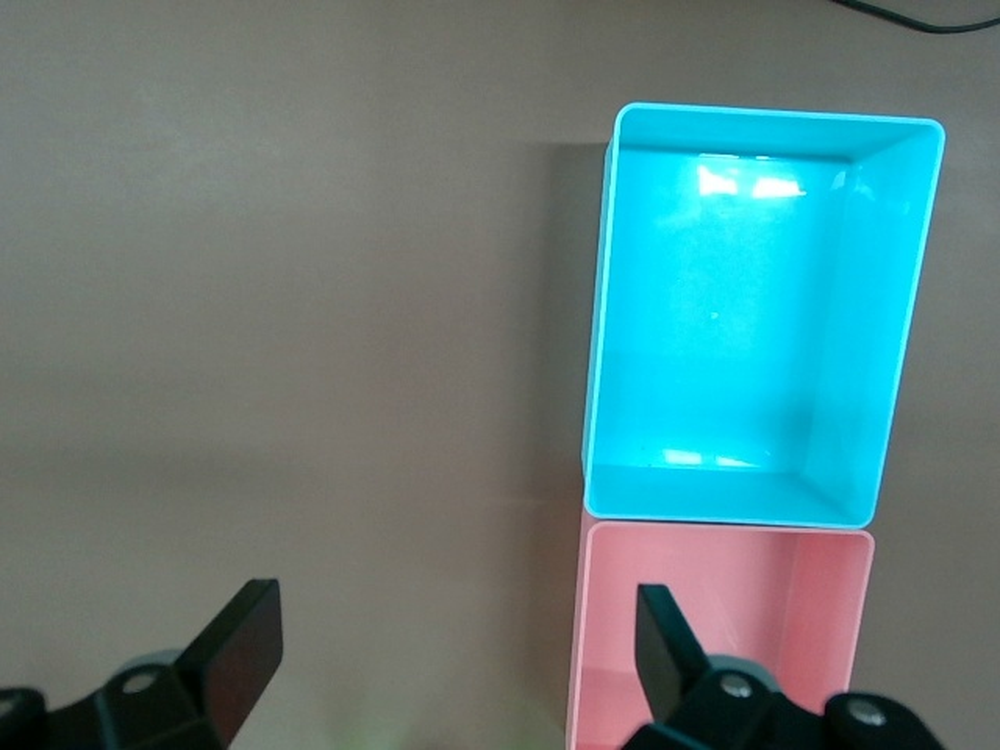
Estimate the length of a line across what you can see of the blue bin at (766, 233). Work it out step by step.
Real size ≈ 32.2 cm
Edge pixels: (745, 522), (777, 111)
Apparent size = sqrt((777 - 745)^2 + (522 - 111)^2) = 412 px
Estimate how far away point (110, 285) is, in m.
0.559
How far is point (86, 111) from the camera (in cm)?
52.9
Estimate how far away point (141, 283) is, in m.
0.559
